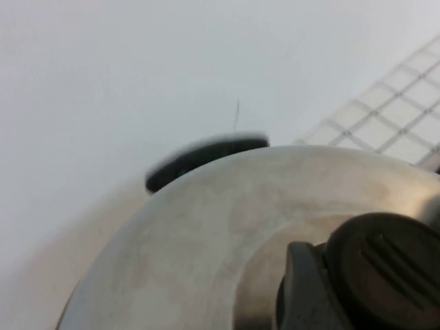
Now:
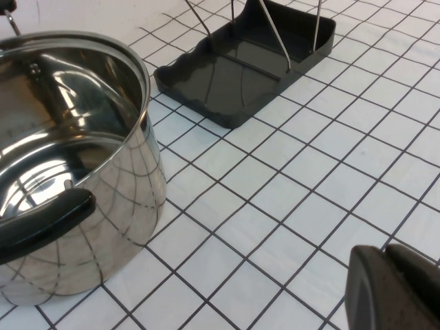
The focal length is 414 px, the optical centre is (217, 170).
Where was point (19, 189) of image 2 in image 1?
out of view
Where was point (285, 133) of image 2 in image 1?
out of view
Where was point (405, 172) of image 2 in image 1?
out of view
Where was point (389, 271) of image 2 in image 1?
on the gripper
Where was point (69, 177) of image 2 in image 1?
out of view
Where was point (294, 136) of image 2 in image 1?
out of view
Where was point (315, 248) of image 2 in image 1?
out of view
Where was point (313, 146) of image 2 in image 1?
out of view
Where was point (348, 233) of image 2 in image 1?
out of view
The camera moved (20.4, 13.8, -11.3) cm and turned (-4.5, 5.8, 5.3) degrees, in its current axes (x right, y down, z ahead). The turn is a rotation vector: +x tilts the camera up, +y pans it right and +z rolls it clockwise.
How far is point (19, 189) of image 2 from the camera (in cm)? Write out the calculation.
Match in image 1: out of view, so can't triangulate
Depth: about 43.9 cm
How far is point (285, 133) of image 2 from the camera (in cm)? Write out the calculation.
Match in image 1: out of view, so can't triangulate
Depth: about 45.8 cm
